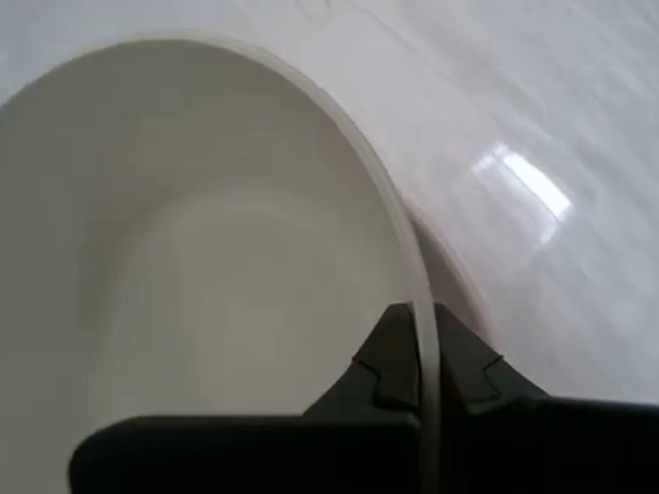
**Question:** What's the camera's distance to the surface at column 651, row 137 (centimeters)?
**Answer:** 20.0 cm.

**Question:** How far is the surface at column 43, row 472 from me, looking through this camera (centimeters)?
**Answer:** 15.7 cm.

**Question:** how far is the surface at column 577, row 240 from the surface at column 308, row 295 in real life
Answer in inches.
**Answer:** 5.4 in.

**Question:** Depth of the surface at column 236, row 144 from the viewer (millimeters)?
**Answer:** 146 mm.

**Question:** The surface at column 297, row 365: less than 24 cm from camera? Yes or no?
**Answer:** Yes.

